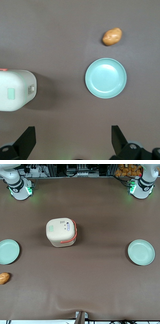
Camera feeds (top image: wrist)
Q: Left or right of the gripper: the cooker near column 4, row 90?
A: left
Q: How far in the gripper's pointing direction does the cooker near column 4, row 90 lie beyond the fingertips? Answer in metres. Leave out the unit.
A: 0.336
